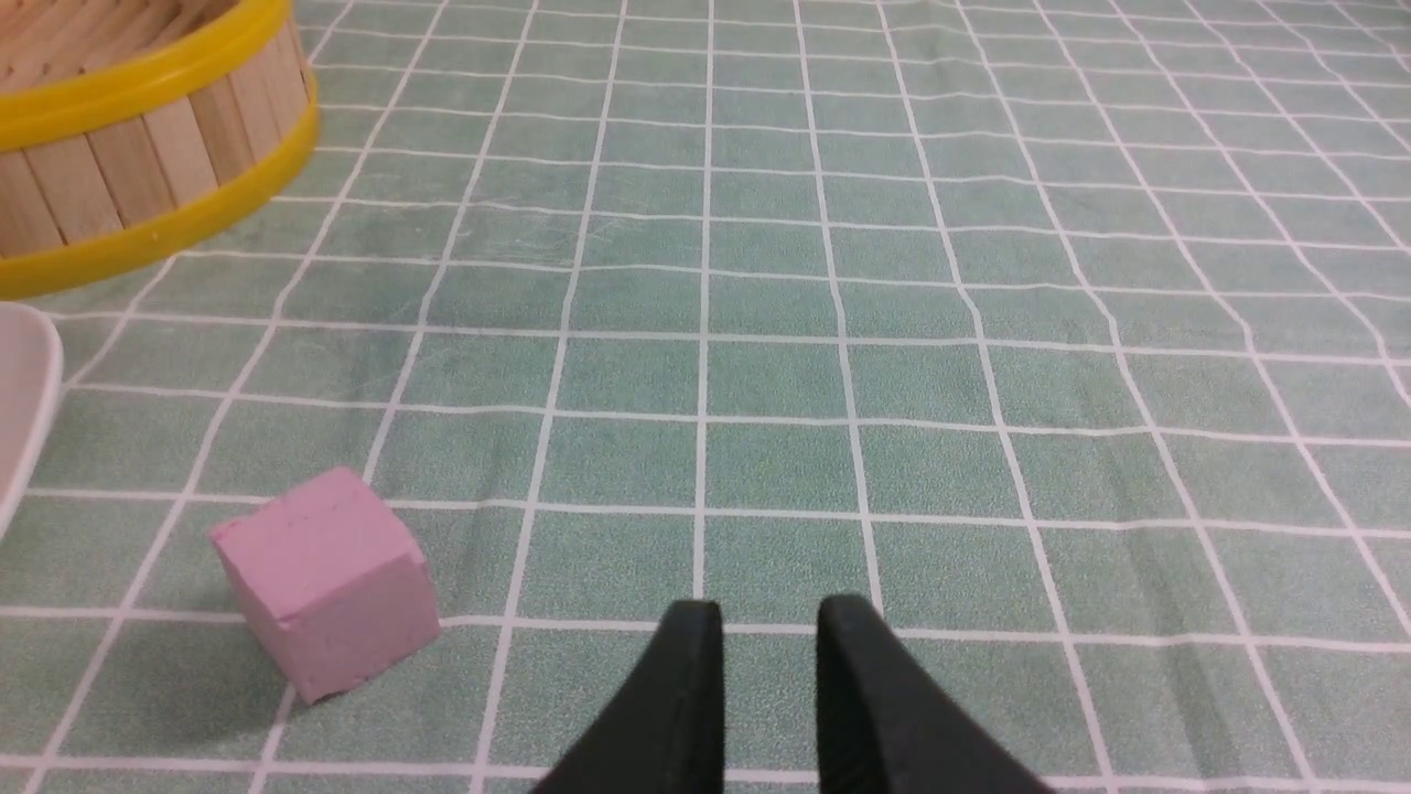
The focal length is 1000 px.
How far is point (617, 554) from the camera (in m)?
0.285
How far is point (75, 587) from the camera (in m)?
0.268
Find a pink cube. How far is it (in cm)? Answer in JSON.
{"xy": [325, 579], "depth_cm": 22.7}
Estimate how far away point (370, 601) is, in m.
0.235
